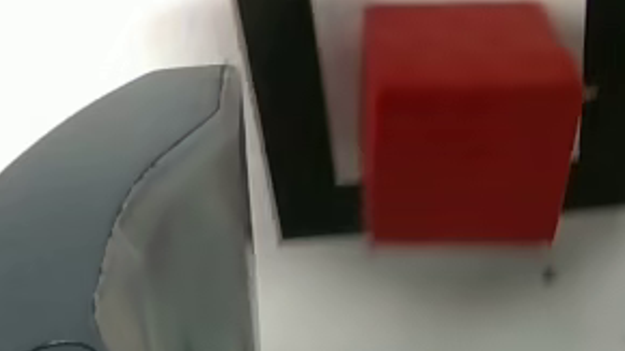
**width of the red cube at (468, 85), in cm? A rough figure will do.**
4 centimetres

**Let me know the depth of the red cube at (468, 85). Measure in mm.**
161 millimetres

